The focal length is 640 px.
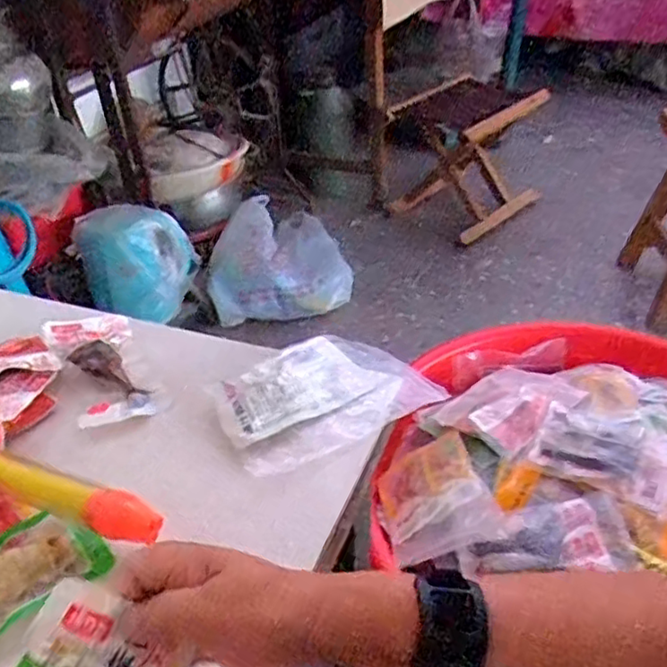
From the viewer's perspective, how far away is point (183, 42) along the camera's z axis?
4.656 ft

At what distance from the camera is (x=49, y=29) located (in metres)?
1.05

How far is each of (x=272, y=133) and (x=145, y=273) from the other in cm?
59.0

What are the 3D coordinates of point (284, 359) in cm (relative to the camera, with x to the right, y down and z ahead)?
(-4.4, 2.4, 57.7)

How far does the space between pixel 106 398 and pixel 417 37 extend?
160.6cm

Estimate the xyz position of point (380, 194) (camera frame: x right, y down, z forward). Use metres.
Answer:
(0.121, -0.356, 1.642)

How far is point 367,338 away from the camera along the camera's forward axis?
1471mm

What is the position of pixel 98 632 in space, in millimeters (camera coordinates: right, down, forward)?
(-110, 140, 299)

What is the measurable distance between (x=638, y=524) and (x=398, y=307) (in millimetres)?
780

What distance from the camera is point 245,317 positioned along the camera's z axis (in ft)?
4.66

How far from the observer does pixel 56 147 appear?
3.879 ft

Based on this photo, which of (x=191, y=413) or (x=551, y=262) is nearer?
(x=191, y=413)

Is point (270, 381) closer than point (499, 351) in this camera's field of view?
Yes

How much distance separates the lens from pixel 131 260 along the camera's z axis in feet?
3.98

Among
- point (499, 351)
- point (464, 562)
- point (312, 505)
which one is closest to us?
point (312, 505)

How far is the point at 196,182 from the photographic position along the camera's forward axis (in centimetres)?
135.5

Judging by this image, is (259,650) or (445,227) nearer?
(259,650)

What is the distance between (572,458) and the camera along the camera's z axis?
0.81m

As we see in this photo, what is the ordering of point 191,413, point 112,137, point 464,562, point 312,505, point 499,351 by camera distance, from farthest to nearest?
point 112,137, point 499,351, point 464,562, point 191,413, point 312,505

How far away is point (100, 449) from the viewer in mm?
537

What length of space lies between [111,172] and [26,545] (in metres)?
0.96

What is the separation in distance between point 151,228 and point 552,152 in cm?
112.5

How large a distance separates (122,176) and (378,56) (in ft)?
2.10
